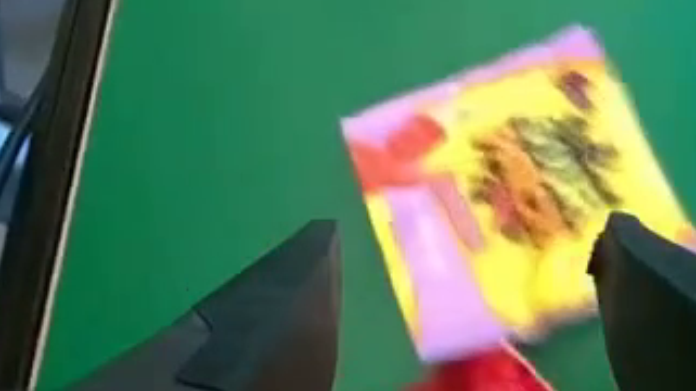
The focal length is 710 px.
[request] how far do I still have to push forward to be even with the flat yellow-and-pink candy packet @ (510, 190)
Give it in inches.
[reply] 3.2 inches from the fingertips.
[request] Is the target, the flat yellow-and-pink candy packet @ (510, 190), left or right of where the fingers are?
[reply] Right for the flat yellow-and-pink candy packet @ (510, 190).
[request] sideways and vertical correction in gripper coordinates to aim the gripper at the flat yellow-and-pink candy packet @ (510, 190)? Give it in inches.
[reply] It's 0.7 inches right and 1.2 inches down in the gripper's frame.
